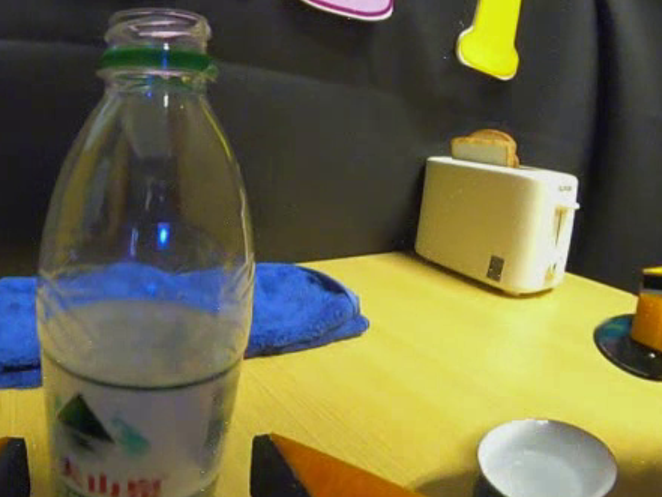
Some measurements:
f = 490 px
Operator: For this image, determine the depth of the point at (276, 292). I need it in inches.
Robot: 17.1 in from the camera.
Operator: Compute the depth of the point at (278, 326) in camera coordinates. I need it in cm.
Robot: The depth is 37.6 cm.
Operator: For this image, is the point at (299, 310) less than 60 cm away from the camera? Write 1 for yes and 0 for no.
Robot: 1
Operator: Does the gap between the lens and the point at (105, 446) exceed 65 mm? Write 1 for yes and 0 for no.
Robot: 1
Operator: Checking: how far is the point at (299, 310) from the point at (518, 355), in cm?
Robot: Straight line: 21.6 cm.
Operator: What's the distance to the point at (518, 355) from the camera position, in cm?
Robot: It's 42.0 cm away.
